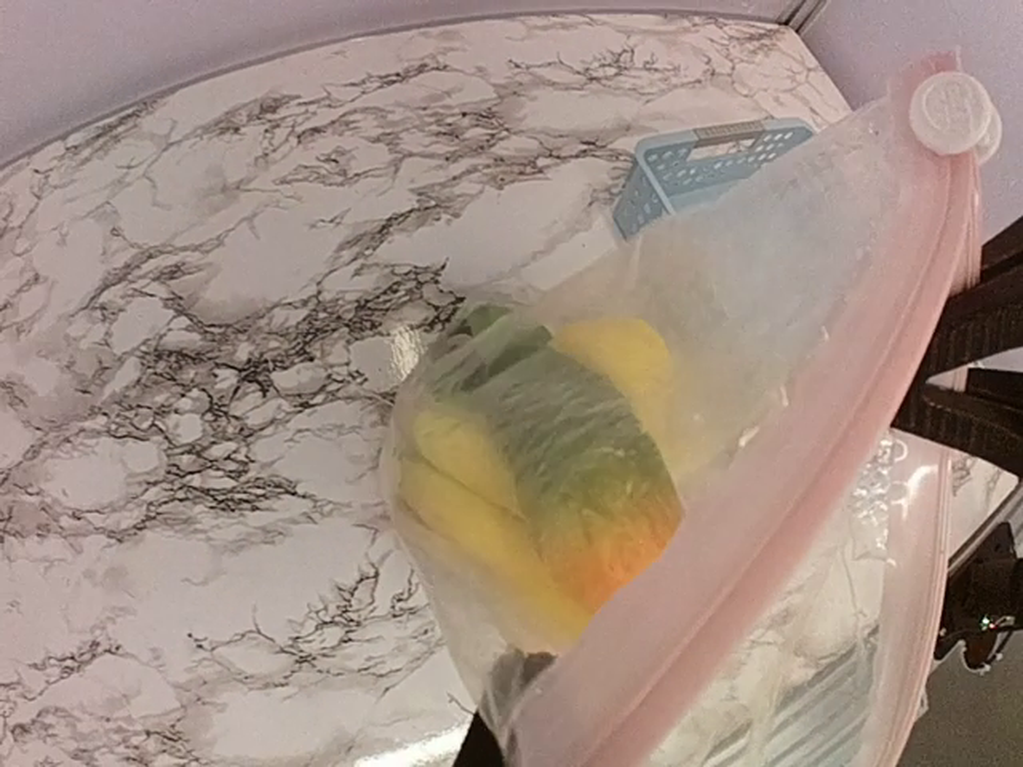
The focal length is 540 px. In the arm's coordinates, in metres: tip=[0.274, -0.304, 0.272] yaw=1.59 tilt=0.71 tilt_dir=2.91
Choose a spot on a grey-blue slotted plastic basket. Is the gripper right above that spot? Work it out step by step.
Grey-blue slotted plastic basket: at (683, 168)
Where the gripper would land: (450, 573)
Offset right in the image: about 0.182 m
Offset up in the image: about 0.308 m
Image right, in the arm's axes = (cos(yaw), sin(yaw)) = (cos(1.59), sin(1.59)) = (-0.019, 1.000)
Image up, in the arm's axes = (-sin(yaw), cos(yaw)) = (-1.000, -0.019)
Move = offset right * image right + offset up * image up = 0.182 * (-0.019, 1.000) + 0.308 * (-1.000, -0.019) = (-0.311, 0.176) m
Goal = tip + move = (0.274, -0.304) + (-0.311, 0.176) = (-0.037, -0.128) m
Length of the move = sqrt((-0.311)^2 + 0.176^2) = 0.357 m
Lined up (within 0.02 m)? 0.357 >= 0.02, so no
